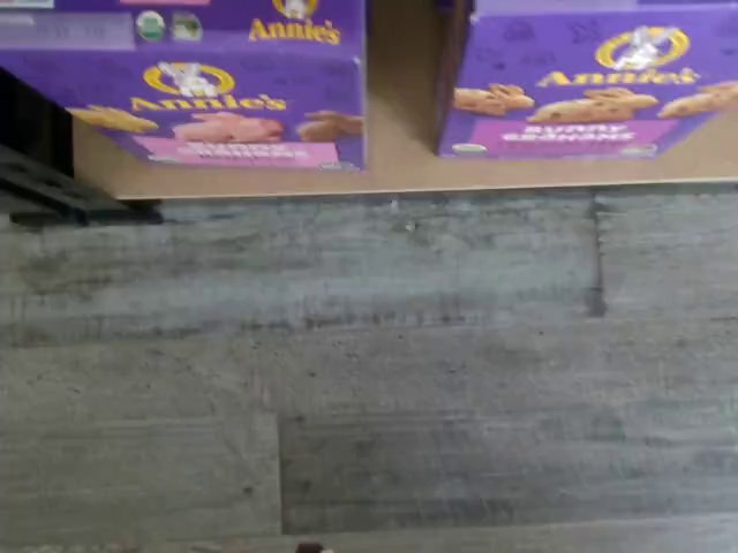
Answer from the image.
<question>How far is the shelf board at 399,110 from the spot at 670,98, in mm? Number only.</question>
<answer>173</answer>
